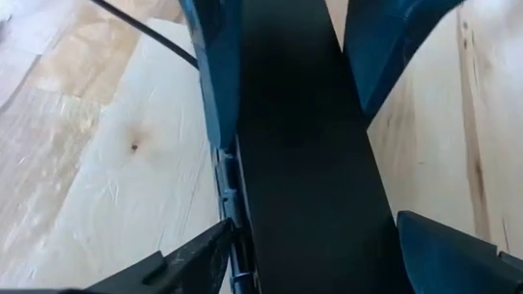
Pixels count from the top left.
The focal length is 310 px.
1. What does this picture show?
A close-up from a gripper camera shows a long, flat black object between dark blue gripper parts, above a light wooden surface with a thin black cable at the upper left.
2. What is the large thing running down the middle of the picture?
A long, flat black object
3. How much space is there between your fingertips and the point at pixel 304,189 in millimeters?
17 mm.
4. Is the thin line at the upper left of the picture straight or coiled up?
Mostly straight
